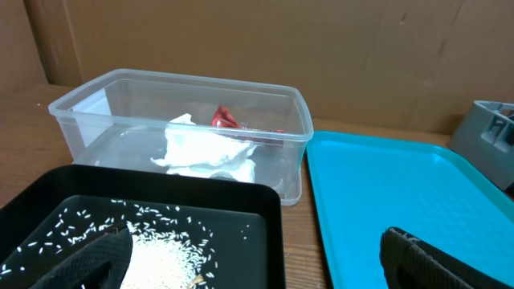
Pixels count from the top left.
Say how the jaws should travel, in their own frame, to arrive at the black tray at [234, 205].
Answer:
Left 1.1 inches, down 5.4 inches, forward 7.4 inches
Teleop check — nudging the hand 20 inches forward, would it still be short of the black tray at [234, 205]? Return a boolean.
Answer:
False
